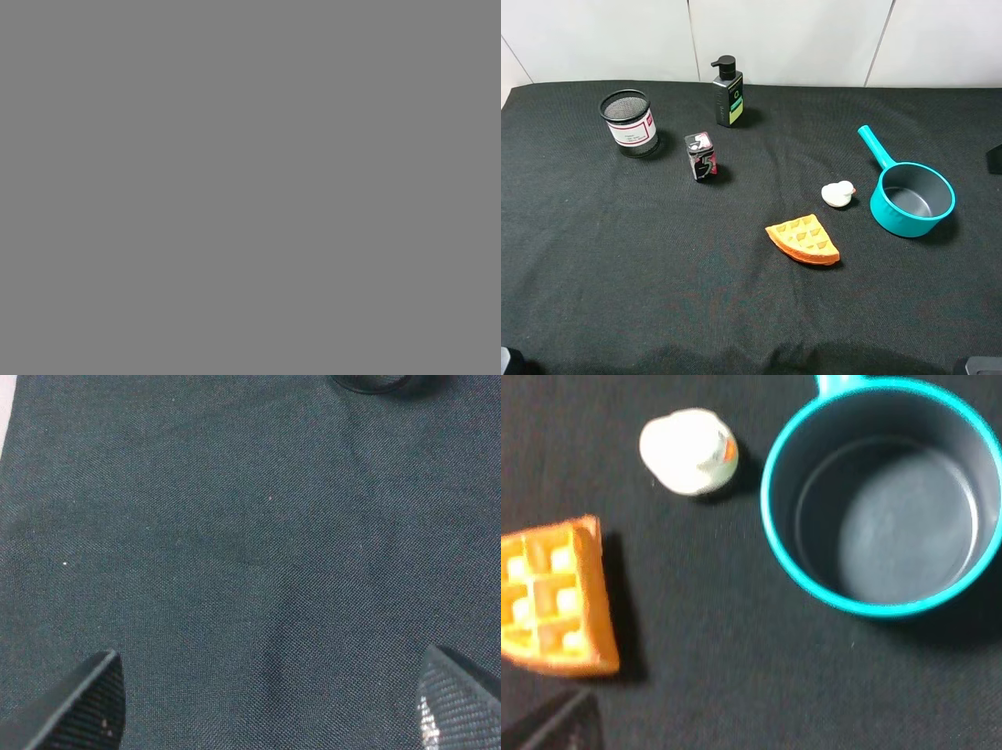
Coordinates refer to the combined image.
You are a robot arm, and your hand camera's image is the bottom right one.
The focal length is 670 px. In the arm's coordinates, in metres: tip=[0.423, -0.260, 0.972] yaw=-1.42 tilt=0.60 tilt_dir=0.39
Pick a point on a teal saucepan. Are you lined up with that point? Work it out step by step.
Teal saucepan: at (887, 502)
Where the gripper would land if lowered vertically: (901, 697)
Gap right in the picture ~ -0.005 m
Gap up in the picture ~ 0.102 m
Picture right, in the arm's axes = (cos(yaw), sin(yaw)) = (cos(-1.42), sin(-1.42)) = (0.150, -0.989)
Picture up, in the arm's axes = (-sin(yaw), cos(yaw)) = (0.989, 0.150)
Move = gap right * picture right + gap up * picture up = -0.005 * (0.150, -0.989) + 0.102 * (0.989, 0.150) = (0.100, 0.020) m
Goal = tip + move = (0.423, -0.260) + (0.100, 0.020) = (0.523, -0.240) m
Distance to move = sqrt(0.100**2 + 0.020**2) = 0.102 m
Lined up (within 0.02 m)? 0.102 >= 0.02, so no
